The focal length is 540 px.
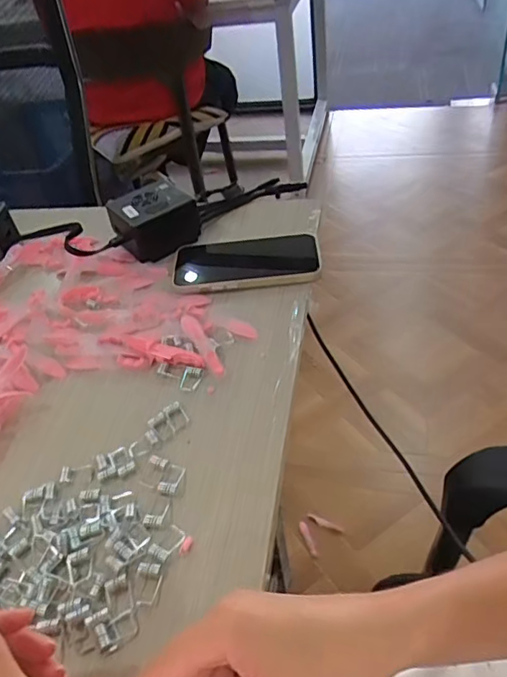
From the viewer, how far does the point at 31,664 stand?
0.260 meters

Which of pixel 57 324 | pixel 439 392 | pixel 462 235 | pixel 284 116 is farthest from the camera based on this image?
pixel 284 116

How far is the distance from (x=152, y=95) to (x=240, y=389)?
1.210 metres

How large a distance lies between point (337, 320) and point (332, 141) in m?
1.038

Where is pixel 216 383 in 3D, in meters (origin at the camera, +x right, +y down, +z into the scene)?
(-0.029, 0.035, 0.427)

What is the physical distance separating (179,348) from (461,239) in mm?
1510

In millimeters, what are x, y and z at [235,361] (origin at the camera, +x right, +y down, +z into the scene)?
(-15, 19, 443)

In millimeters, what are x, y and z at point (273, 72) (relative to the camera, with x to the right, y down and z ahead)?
(70, -944, 1928)

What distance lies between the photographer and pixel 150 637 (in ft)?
1.002

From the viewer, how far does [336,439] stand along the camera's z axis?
124.8cm

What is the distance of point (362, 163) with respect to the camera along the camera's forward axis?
2.191 metres

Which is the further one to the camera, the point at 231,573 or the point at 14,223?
the point at 14,223

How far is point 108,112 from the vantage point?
1.567 m

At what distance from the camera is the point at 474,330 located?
1434mm

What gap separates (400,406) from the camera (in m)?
1.286

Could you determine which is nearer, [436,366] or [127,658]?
[127,658]

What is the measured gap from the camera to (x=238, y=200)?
60.0cm

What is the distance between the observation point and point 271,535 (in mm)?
340

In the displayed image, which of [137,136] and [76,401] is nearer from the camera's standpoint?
[76,401]

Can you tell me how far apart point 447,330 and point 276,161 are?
1.011 m

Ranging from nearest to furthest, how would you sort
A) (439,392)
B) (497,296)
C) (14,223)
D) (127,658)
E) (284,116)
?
(127,658)
(14,223)
(439,392)
(497,296)
(284,116)

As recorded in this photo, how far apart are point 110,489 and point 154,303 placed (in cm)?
18.8

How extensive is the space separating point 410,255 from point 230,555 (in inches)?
58.92
